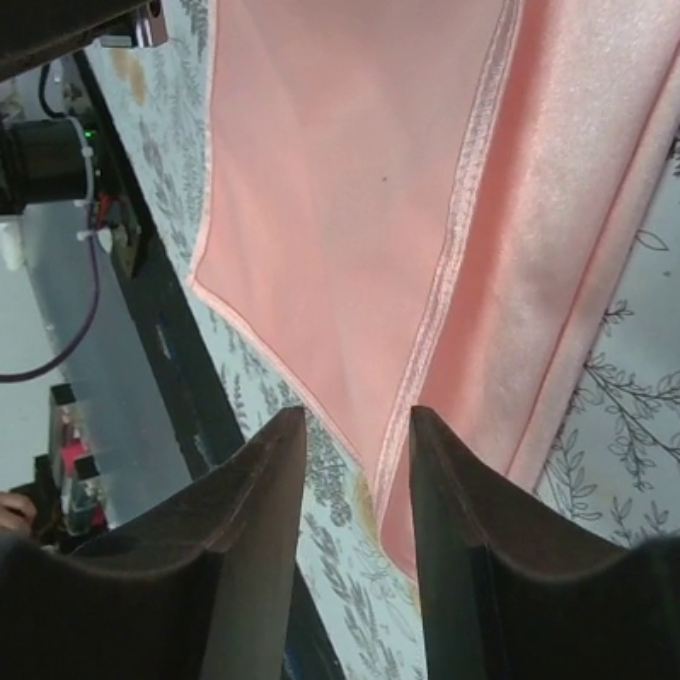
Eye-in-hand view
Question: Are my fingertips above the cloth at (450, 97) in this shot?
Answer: No.

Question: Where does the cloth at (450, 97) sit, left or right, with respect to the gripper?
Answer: Right, judging by the image.

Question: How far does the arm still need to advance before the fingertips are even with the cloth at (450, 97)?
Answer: Around 10.1 centimetres to go.

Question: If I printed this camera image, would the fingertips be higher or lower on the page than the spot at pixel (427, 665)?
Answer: The fingertips are higher in the camera image.

